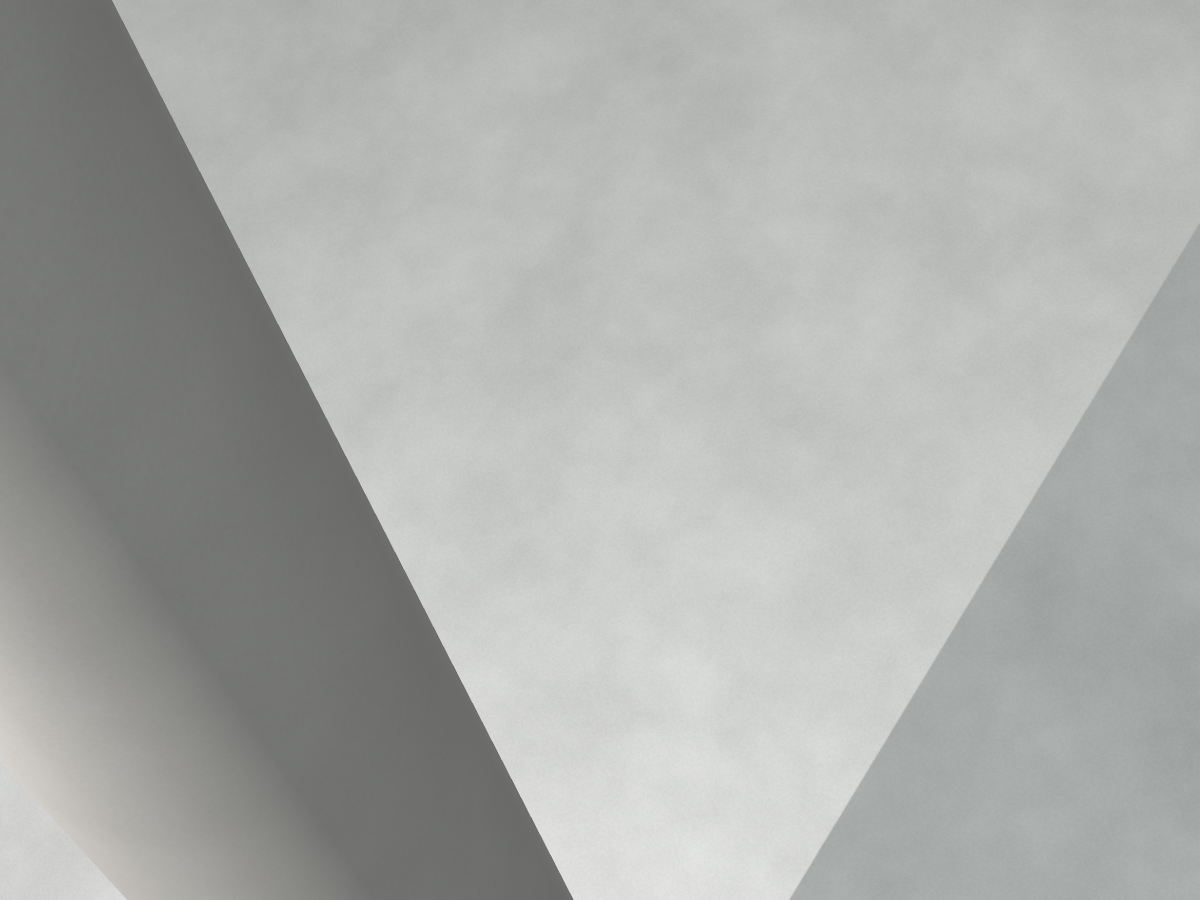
Let me know the depth of the point at column 221, row 567.
Answer: 27.9 cm.
Give me the range from the camera to the point at column 246, row 305.
Answer: 27.5 cm.
Tell me: the point at column 905, row 498 or the point at column 313, row 709, which is nearer the camera?
Answer: The point at column 313, row 709.
How far off is the point at column 441, row 771 from whoever took this picture?
Answer: 35.1 cm.
Depth of the point at column 164, row 179 from the viewer?
Answer: 25.0 cm.
Does the point at column 1132, row 670 lie beyond 100 cm of the camera? (Y/N)
Answer: N.
How far apart, point to point, are the point at column 246, row 305 and the point at column 905, row 498?
Answer: 51.3 cm.
Judging from the image, how far is the point at column 441, row 771 from the point at column 221, row 567?
Answer: 8.4 cm.
